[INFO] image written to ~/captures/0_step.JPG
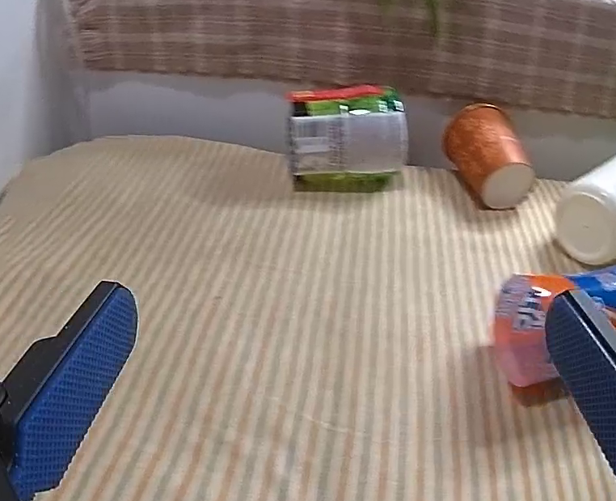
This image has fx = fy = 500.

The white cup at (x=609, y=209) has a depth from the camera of 32 cm.
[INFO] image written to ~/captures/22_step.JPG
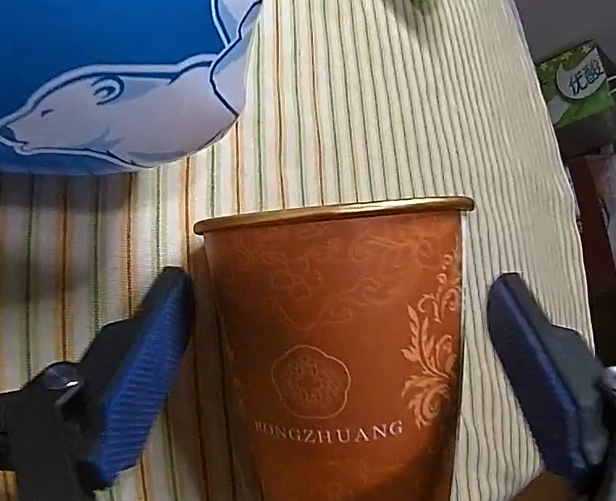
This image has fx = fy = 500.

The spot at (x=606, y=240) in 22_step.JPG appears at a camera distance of 60 cm.
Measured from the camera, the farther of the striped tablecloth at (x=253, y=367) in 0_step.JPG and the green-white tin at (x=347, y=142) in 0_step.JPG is the green-white tin.
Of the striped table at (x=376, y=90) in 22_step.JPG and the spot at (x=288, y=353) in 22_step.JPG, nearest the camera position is the spot at (x=288, y=353) in 22_step.JPG.
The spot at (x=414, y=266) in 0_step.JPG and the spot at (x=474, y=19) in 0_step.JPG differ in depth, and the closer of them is the spot at (x=414, y=266) in 0_step.JPG.
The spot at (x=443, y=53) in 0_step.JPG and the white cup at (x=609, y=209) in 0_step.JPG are 23 cm apart.
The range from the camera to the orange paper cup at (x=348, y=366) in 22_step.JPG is 10 cm.
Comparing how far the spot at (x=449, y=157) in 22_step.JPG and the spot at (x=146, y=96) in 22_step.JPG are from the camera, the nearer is the spot at (x=146, y=96) in 22_step.JPG.
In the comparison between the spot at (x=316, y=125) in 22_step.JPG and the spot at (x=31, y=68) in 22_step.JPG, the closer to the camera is the spot at (x=31, y=68) in 22_step.JPG.
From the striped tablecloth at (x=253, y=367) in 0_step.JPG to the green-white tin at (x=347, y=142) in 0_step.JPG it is 21 cm.
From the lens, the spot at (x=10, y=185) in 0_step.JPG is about 44 cm away.
